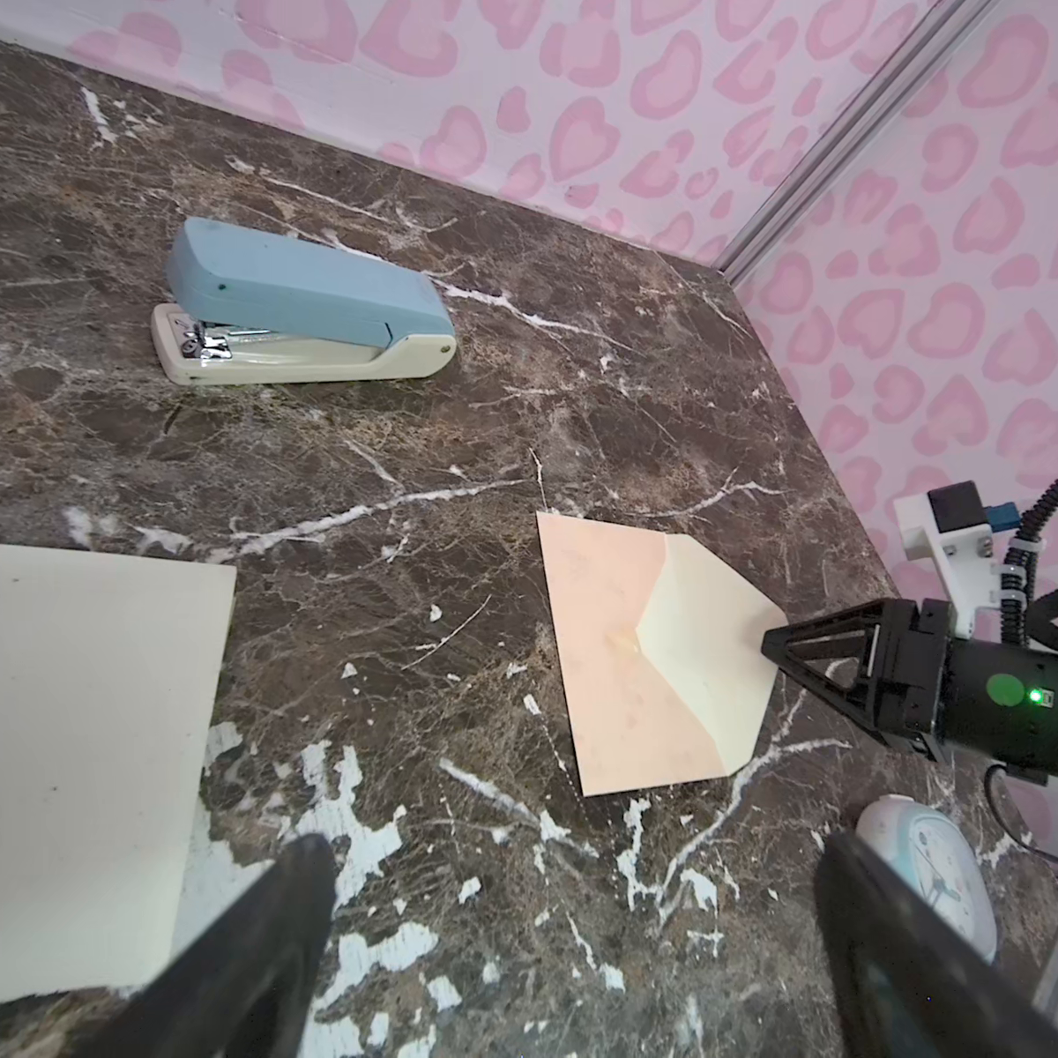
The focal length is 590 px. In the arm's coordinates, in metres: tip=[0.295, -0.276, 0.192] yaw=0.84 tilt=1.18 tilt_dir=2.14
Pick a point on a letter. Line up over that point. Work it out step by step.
Letter: pixel (6, 770)
Going straight down, the gripper lands at: (293, 944)
Error right in the picture: about -0.102 m
Error up in the picture: about 0.042 m
Picture right, in the arm's axes = (cos(yaw), sin(yaw)) = (cos(0.84), sin(0.84)) = (0.667, 0.745)
Picture up, in the arm's axes = (-sin(yaw), cos(yaw)) = (-0.745, 0.667)
Move = error right * picture right + error up * picture up = -0.102 * (0.667, 0.745) + 0.042 * (-0.745, 0.667) = (-0.099, -0.048) m
Target = tip + move = (0.295, -0.276) + (-0.099, -0.048) = (0.196, -0.324) m
Length of the move = sqrt((-0.099)^2 + (-0.048)^2) = 0.110 m
Lined up before the move (within 0.02 m)? 0.110 >= 0.02, so no
